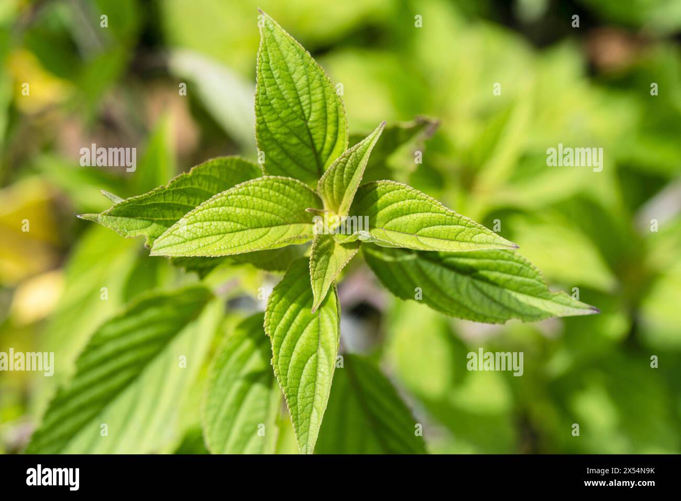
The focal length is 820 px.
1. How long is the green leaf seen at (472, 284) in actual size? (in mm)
68 mm
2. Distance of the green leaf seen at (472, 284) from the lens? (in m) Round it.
0.24 m
